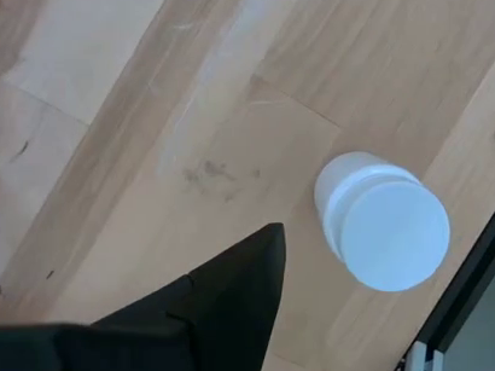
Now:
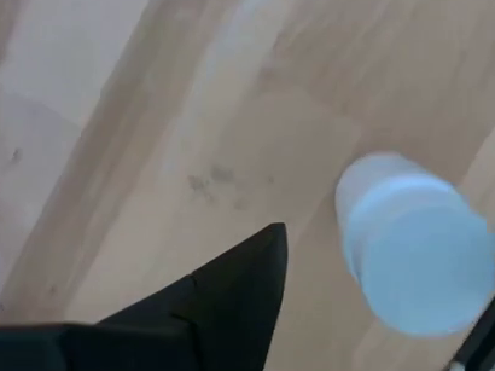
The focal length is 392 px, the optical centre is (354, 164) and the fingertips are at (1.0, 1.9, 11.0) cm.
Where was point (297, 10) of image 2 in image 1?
[285, 29]
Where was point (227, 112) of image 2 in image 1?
[221, 114]
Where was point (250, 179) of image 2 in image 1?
[240, 173]
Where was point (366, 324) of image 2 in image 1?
[346, 297]
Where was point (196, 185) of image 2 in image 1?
[190, 178]
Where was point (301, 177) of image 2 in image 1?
[285, 171]
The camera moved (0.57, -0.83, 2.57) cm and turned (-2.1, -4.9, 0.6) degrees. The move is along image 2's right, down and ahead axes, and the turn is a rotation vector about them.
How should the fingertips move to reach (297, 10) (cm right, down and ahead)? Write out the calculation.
In image 1: (285, 29)
Lens distortion: small
Corrected for the turn = (285, 29) rotated by (2.1, 4.9, -0.6) degrees = (317, 15)
Disparity in x = 317 - 297 = 20 px
Pixels from centre = 317 - 354 = -37 px
Depth = (focal length × move right - pixels from centre × move ahead) / disparity = (392 × 0.57 - (-37) × 2.57) / 20 = (223.44 - (-95.09)) / 20 = 318.53 / 20 = 15.9 cm
Right of the camera = (x - centre x) × depth / focal length = (297 - 354) × 15.9 / 392 = -2.3 cm
Down from the camera = (y - centre y) × depth / focal length = (10 - 164) × 15.9 / 392 = -6.2 cm
From the fingertips = (right, down, depth) - fingertips = (-2.3, -6.2, 15.9) - (1.0, 1.9, 11.0) = (-3.3, -8.1, 4.9) cm
Between the fingers? no
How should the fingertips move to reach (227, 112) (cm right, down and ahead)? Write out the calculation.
In image 1: (221, 114)
Lens distortion: small
Corrected for the turn = (221, 114) rotated by (2.1, 4.9, -0.6) degrees = (256, 102)
Disparity in x = 256 - 227 = 29 px
Pixels from centre = 256 - 354 = -98 px
Depth = (focal length × move right - pixels from centre × move ahead) / disparity = (392 × 0.57 - (-98) × 2.57) / 29 = (223.44 - (-251.86)) / 29 = 475.3 / 29 = 16.4 cm
Right of the camera = (x - centre x) × depth / focal length = (227 - 354) × 16.4 / 392 = -5.3 cm
Down from the camera = (y - centre y) × depth / focal length = (112 - 164) × 16.4 / 392 = -2.2 cm
From the fingertips = (right, down, depth) - fingertips = (-5.3, -2.2, 16.4) - (1.0, 1.9, 11.0) = (-6.3, -4.1, 5.4) cm
Between the fingers? no
